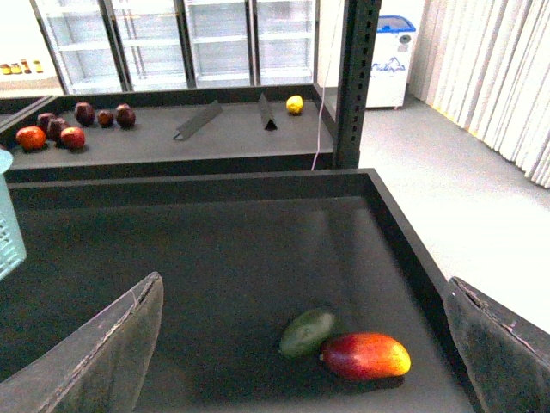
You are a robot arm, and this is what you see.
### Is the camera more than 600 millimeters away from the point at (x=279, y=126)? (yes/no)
yes

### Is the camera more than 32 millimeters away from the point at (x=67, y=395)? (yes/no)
yes

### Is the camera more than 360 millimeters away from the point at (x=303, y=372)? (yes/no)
yes

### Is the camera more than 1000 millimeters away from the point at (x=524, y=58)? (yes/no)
yes

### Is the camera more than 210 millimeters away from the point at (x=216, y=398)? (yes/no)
yes

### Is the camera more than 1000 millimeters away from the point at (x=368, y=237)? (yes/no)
no

